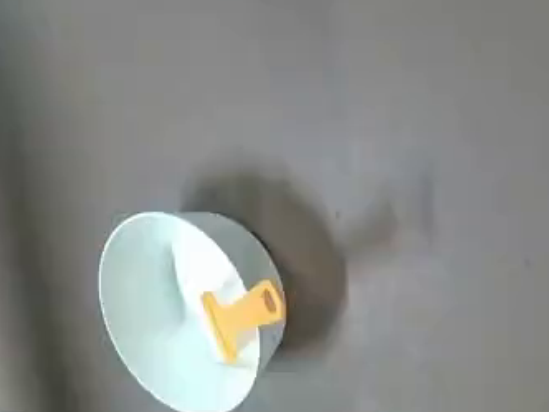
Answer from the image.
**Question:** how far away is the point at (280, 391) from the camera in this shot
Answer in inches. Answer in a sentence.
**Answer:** The camera is separated from the point at (280, 391) by 15 in.

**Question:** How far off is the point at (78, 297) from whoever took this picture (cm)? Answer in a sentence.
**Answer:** Measured from the camera, the point at (78, 297) is 47 cm away.

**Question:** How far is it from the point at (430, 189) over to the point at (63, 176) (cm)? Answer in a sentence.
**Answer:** Going straight from the point at (430, 189) to the point at (63, 176) covers 27 cm.

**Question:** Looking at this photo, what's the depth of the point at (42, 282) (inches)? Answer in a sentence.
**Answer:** The camera is separated from the point at (42, 282) by 19 in.

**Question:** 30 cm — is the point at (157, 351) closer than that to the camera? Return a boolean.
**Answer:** False

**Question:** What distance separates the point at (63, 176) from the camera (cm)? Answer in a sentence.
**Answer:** The z-distance from the camera to the point at (63, 176) is 45 cm.

